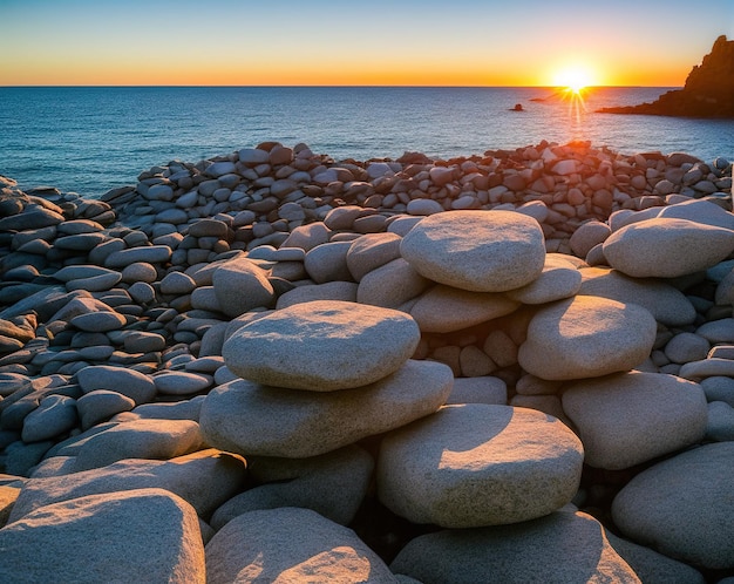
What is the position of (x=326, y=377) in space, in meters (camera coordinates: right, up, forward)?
(-0.17, -0.35, 2.43)

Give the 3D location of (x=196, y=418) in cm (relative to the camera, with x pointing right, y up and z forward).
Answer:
(-105, -78, 366)

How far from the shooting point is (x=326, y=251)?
5.38m

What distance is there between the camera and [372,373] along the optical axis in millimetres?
2545

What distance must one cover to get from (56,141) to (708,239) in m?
32.2

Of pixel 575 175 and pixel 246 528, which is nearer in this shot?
pixel 246 528

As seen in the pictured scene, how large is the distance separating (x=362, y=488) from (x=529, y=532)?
0.75 metres

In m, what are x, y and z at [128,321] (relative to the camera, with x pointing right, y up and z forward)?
(-2.36, -0.30, 5.87)

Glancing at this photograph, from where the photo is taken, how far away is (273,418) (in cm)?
256

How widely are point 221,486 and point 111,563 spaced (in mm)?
1016

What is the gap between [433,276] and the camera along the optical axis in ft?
12.4

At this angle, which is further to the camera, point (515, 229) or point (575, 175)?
point (575, 175)

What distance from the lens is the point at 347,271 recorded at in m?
5.23

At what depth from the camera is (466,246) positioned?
363 centimetres

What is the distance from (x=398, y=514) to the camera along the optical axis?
99.3 inches

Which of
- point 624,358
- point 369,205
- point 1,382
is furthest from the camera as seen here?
point 369,205

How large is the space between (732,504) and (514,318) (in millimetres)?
1720

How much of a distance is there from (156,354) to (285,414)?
9.83 feet

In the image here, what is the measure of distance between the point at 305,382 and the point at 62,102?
88.8 m

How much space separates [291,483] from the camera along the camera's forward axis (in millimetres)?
2635

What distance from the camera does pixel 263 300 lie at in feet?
17.1

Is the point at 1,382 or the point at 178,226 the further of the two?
the point at 178,226

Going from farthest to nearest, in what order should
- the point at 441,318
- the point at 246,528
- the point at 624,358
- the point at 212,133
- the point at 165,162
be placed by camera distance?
the point at 212,133
the point at 165,162
the point at 441,318
the point at 624,358
the point at 246,528
